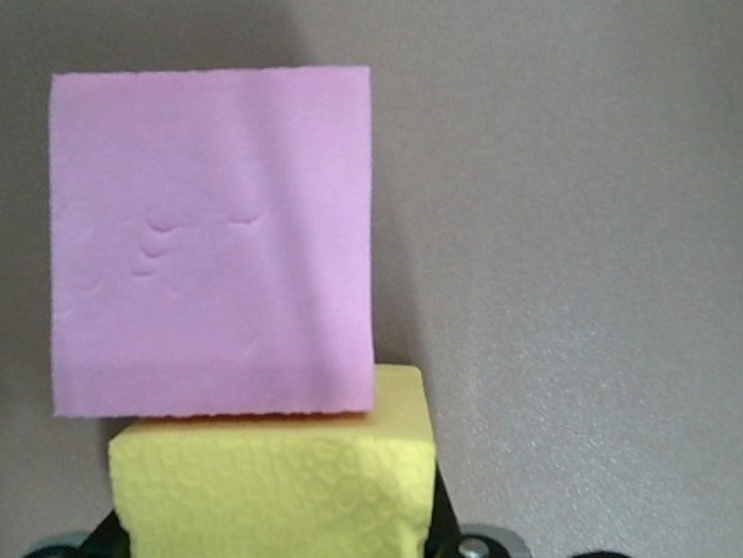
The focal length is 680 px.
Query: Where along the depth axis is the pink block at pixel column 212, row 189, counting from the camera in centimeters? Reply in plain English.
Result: The pink block at pixel column 212, row 189 sits about 12.6 centimetres away.
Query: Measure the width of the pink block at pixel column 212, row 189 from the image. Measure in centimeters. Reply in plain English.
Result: It's about 5.9 centimetres across.
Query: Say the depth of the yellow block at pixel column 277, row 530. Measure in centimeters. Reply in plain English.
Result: I'd say 12.1 centimetres.
